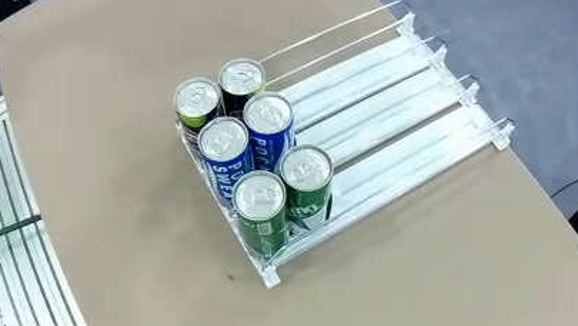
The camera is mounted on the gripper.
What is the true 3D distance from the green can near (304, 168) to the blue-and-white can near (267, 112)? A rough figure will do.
That's roughly 8 cm.
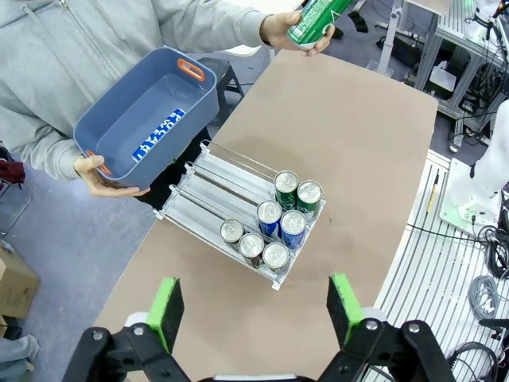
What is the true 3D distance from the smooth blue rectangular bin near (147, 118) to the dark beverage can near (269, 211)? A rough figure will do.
That's roughly 34 cm.
